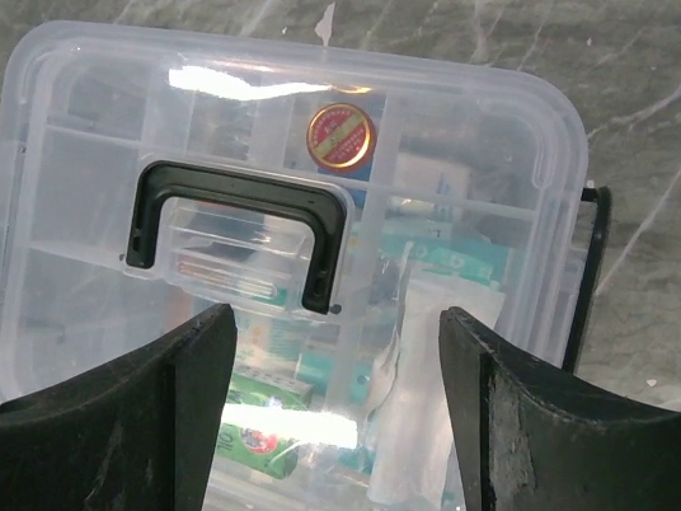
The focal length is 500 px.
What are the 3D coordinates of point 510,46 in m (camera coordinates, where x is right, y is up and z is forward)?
(0.093, 0.115, 0.270)

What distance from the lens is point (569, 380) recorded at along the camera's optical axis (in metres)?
0.086

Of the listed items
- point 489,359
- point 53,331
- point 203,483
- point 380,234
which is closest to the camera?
point 489,359

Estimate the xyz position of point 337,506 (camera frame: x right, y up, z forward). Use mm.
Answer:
(-1, -88, 174)

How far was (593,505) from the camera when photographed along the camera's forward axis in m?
0.057

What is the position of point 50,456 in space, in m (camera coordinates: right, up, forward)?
(-0.036, -0.025, 0.063)

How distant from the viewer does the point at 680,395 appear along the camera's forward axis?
0.819 feet

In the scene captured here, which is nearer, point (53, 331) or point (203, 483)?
point (203, 483)

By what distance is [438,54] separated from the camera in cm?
28.2

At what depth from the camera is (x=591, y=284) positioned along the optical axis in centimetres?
25.4

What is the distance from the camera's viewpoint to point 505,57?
271 millimetres

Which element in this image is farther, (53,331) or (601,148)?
(601,148)

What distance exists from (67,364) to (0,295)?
4.1 centimetres

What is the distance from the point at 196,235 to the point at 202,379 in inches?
2.75

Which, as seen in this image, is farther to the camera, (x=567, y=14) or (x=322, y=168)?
(x=567, y=14)

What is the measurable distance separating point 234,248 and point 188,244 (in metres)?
0.018

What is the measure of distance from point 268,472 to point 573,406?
13.7cm

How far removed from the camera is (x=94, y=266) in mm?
197

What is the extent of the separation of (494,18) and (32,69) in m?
0.227

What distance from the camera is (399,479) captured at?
0.560 feet

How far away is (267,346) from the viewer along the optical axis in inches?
6.94

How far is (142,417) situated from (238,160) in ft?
0.346

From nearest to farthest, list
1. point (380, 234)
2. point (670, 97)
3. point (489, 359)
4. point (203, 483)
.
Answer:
point (489, 359), point (203, 483), point (380, 234), point (670, 97)
